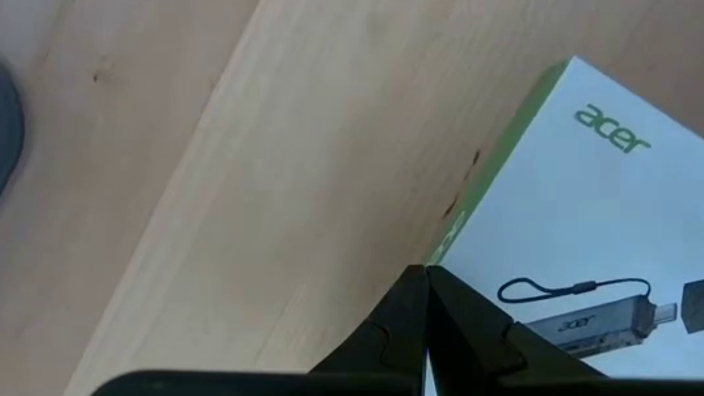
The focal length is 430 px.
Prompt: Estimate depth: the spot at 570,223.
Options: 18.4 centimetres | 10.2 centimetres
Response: 10.2 centimetres

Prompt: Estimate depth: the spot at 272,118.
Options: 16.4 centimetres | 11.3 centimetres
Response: 11.3 centimetres

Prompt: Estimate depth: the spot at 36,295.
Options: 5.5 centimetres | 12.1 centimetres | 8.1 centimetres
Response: 12.1 centimetres

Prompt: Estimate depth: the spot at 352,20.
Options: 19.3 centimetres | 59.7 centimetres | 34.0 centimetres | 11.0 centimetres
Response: 11.0 centimetres

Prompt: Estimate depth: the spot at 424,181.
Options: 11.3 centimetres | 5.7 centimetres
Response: 11.3 centimetres

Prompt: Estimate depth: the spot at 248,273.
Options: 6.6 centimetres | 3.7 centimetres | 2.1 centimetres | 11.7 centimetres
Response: 11.7 centimetres

